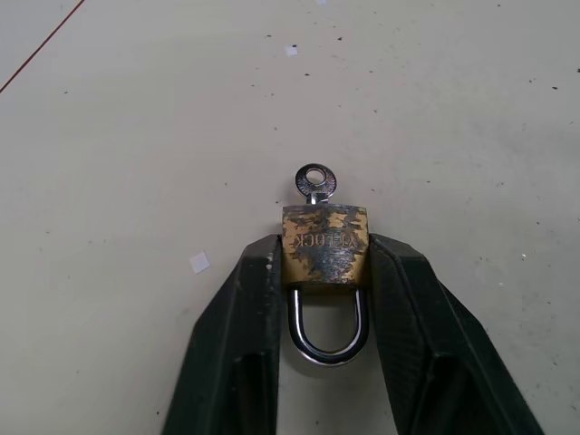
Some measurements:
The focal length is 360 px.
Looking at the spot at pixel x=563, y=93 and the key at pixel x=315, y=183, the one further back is the spot at pixel x=563, y=93.
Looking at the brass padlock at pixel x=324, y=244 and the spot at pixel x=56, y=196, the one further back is the spot at pixel x=56, y=196.
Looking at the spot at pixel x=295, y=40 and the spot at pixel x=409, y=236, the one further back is the spot at pixel x=295, y=40.
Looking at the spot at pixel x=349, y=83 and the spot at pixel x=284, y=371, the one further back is the spot at pixel x=349, y=83.
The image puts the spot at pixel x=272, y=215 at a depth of eleven centimetres.
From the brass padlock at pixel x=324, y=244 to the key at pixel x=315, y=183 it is two centimetres.
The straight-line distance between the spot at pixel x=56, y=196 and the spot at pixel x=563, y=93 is eighteen centimetres.
